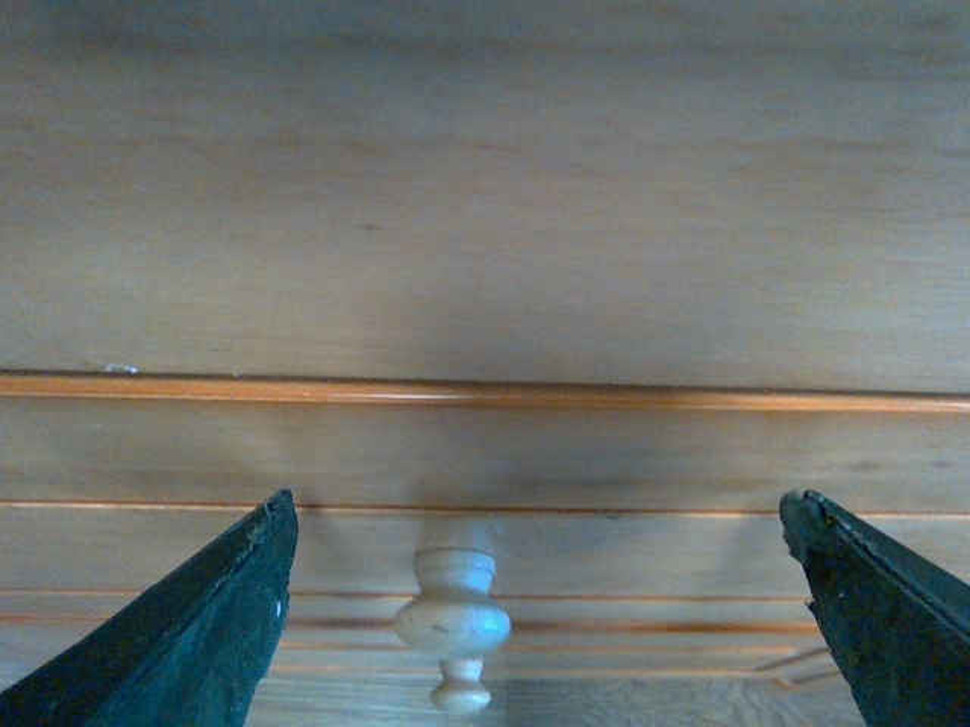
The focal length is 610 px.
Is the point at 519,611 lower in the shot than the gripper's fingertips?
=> Yes
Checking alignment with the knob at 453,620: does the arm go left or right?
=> Left
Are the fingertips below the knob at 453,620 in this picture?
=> No
